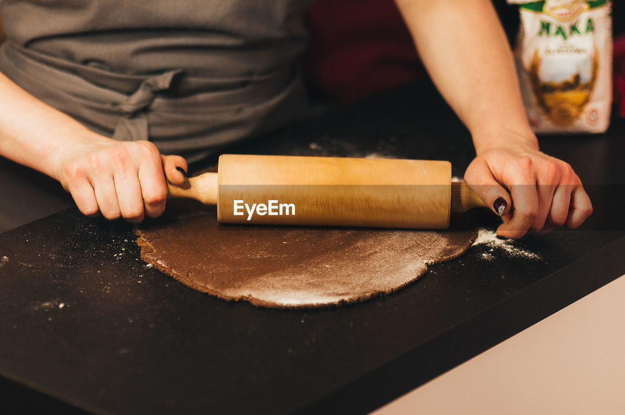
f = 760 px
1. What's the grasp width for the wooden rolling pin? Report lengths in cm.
The physical width of the wooden rolling pin comes out to 6.5 cm.
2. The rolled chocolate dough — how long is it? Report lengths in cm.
Taking its longest dimension, the rolled chocolate dough measures about 29.2 cm.
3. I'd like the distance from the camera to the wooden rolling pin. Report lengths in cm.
The camera depth at the wooden rolling pin is 72.6 cm.
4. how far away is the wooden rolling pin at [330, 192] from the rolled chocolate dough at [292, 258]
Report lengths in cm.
In the real scene, the rolled chocolate dough at [292, 258] and the wooden rolling pin at [330, 192] are separated by 7.6 cm, point to point.
